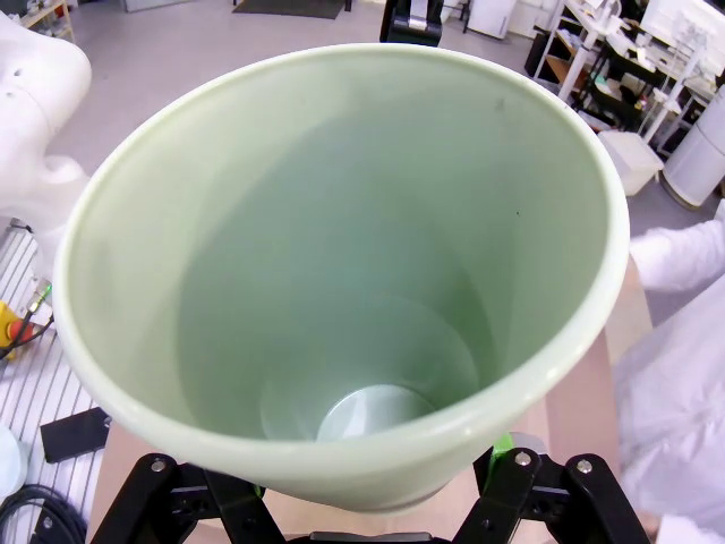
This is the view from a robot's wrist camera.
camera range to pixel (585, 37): 202 centimetres
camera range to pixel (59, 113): 36 centimetres
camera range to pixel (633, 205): 203 centimetres
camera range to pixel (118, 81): 216 centimetres
